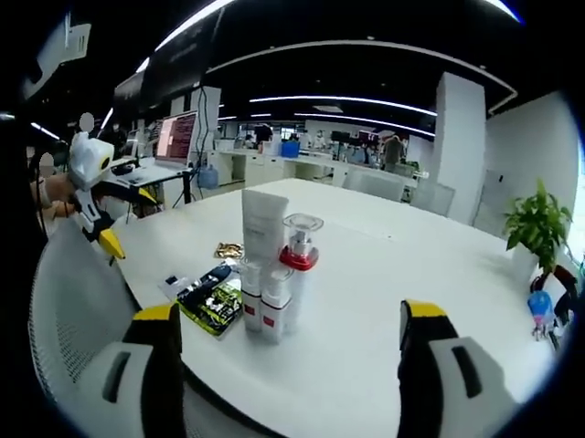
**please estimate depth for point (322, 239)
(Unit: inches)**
20.3 inches

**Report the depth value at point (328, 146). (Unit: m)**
4.829 metres

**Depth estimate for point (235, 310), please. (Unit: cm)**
26.2 centimetres

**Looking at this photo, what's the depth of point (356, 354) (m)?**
0.201 metres

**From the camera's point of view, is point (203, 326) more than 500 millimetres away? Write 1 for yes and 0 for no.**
0

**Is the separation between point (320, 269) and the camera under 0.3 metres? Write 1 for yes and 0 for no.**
0

